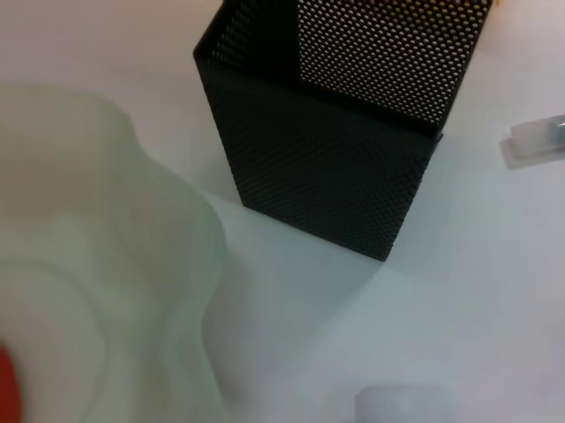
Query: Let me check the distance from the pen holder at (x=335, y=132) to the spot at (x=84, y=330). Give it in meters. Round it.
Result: 0.15
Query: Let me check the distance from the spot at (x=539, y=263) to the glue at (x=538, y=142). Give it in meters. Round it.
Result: 0.06
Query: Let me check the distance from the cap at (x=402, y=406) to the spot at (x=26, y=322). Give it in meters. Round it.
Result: 0.17
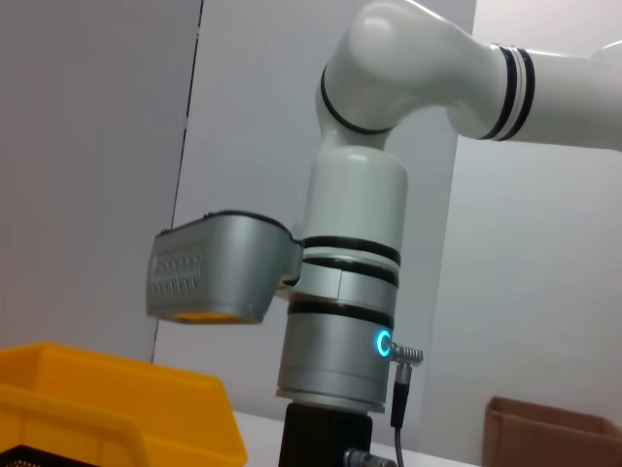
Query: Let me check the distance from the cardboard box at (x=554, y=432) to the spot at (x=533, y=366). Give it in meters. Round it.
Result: 0.27
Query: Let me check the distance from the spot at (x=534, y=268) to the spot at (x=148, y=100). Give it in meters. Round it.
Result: 2.04
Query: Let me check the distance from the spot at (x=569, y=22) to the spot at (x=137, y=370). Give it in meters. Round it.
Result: 2.40
